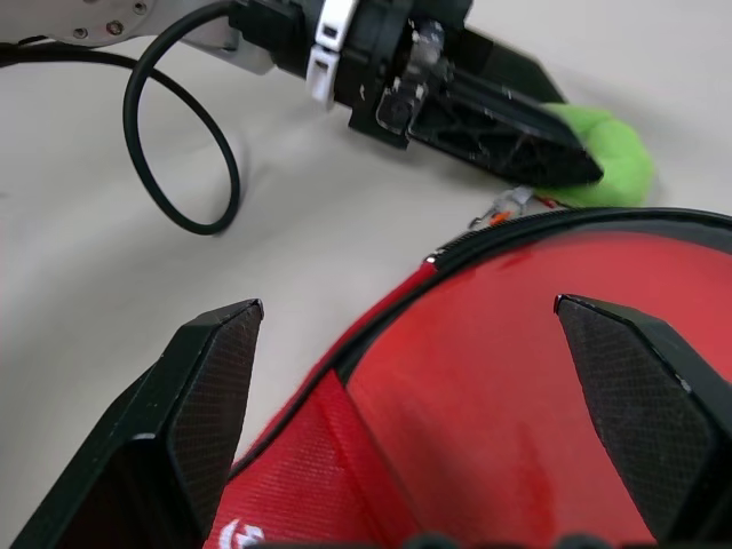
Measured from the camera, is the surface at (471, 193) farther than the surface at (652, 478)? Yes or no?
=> yes
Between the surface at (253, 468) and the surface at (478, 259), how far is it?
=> ~10.8 centimetres
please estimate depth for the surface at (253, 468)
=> ~13.9 centimetres
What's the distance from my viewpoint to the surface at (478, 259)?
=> ~17.4 centimetres
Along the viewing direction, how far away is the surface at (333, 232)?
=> ~20.7 centimetres
